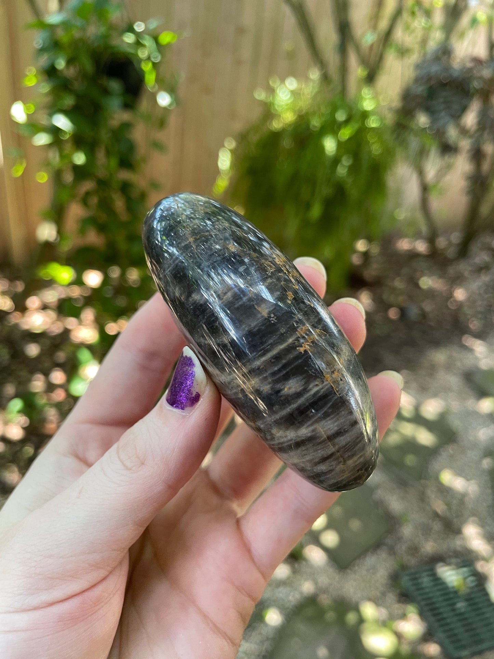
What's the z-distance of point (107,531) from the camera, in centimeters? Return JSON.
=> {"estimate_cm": 12.7}
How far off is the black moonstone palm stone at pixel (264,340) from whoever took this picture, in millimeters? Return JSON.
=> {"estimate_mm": 122}
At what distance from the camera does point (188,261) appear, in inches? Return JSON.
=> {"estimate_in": 5.0}
